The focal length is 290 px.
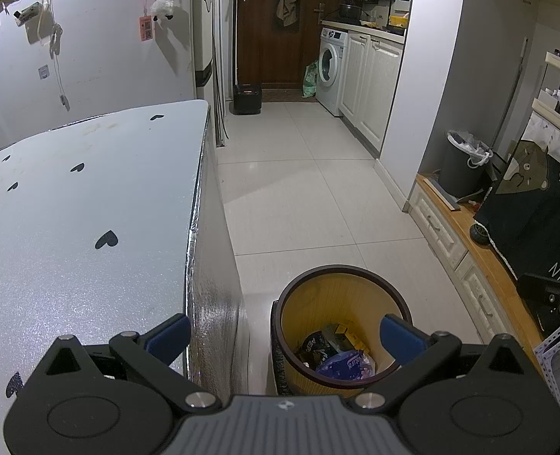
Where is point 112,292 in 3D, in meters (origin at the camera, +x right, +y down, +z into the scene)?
(-0.144, 0.053, 0.211)

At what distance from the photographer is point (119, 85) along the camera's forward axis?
0.920 m

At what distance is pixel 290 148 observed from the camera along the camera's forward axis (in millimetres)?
1983

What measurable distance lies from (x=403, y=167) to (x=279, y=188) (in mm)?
725

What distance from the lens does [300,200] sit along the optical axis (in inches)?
60.88

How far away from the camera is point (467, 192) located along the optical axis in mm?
1181

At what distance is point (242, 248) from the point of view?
1.272 meters

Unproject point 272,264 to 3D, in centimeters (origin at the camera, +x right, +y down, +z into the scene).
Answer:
(-3.3, 15.9, 121.2)

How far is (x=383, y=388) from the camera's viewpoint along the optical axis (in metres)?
0.061

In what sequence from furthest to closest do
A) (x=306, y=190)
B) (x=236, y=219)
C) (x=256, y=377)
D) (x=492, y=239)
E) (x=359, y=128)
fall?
(x=359, y=128) → (x=306, y=190) → (x=236, y=219) → (x=492, y=239) → (x=256, y=377)

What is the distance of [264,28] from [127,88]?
2.218m

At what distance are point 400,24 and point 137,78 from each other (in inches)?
56.54

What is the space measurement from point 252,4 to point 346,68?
4.203 ft

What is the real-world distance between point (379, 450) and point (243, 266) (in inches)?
46.31

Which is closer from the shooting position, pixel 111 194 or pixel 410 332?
pixel 410 332

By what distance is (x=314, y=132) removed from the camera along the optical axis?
224.0cm

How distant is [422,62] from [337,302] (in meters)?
1.290

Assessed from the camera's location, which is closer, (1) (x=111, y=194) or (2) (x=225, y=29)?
(1) (x=111, y=194)

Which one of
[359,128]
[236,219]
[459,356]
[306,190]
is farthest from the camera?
[359,128]

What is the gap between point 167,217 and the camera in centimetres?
28.3

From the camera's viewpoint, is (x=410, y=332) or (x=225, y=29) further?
(x=225, y=29)

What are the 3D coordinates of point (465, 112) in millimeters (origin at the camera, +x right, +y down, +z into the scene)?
(895, -582, 1103)

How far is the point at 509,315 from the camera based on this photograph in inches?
30.54
